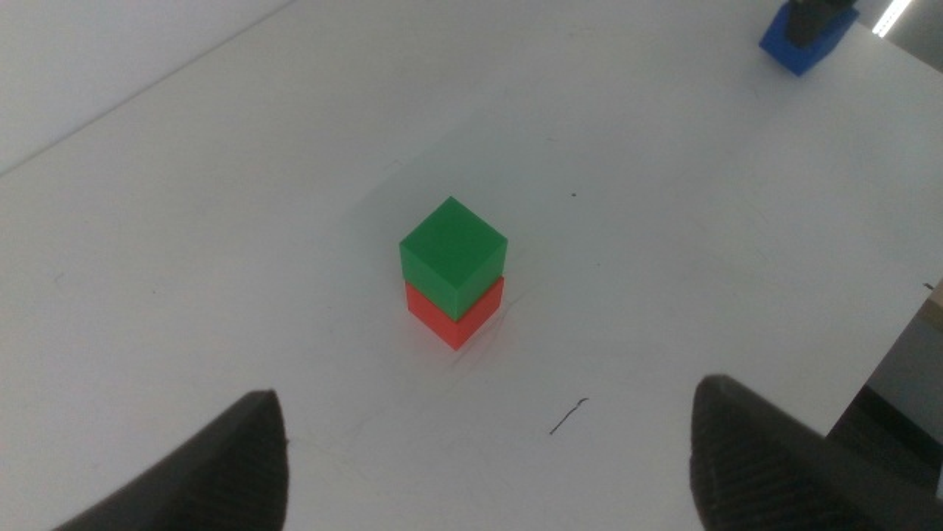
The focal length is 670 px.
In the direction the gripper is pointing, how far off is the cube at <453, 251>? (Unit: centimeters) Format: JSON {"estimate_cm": 28.9}
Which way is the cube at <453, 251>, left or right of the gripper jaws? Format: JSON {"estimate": "left"}
